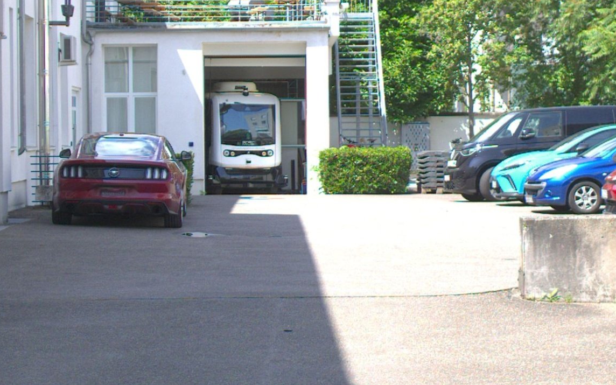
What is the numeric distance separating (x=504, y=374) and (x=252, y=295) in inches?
177

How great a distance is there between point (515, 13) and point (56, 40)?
748 inches

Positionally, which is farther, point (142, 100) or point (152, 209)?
point (142, 100)

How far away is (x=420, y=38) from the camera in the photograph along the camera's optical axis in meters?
54.2

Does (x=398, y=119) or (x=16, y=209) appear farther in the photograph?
(x=398, y=119)

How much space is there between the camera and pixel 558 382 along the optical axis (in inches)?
415

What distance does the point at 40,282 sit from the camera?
16.4 metres

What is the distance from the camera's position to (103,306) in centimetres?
1430

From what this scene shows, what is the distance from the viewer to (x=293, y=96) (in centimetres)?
5452

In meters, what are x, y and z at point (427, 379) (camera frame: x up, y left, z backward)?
(-1.07, -0.69, -10.74)

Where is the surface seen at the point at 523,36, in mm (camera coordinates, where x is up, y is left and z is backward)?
(4265, -5937, -50856)

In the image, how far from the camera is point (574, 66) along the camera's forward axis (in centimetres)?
5036

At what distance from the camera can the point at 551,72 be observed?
50587 mm

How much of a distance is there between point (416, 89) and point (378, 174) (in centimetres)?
1276

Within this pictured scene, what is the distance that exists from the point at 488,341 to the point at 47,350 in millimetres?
2913

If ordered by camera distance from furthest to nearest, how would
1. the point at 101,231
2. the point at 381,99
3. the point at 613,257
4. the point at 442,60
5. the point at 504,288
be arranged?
the point at 442,60 > the point at 381,99 > the point at 101,231 > the point at 504,288 > the point at 613,257

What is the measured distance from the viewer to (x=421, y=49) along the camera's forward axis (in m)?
53.7

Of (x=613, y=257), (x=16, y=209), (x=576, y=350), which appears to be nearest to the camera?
(x=576, y=350)

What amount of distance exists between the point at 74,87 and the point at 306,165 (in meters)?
11.6

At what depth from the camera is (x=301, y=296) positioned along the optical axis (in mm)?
14999

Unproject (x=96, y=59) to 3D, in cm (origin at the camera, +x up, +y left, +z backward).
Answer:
(309, 494, -4291)

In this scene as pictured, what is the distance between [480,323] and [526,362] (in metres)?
1.96

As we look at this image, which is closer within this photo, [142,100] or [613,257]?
[613,257]
